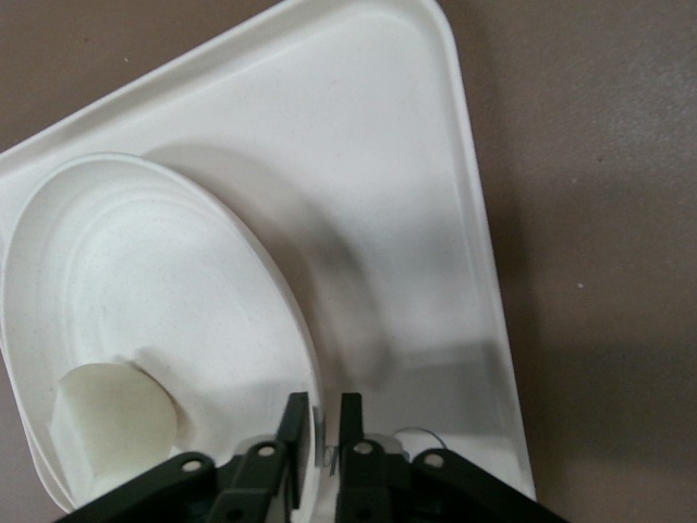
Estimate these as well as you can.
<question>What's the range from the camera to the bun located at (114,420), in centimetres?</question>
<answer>18.1 cm.</answer>
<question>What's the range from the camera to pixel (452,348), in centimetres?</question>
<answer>14.7 cm.</answer>
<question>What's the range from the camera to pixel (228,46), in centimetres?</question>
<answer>15.8 cm.</answer>
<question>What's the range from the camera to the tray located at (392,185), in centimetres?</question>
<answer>14.6 cm.</answer>
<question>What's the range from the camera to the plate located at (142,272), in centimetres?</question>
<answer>20.0 cm.</answer>
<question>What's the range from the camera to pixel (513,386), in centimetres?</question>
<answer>13.8 cm.</answer>
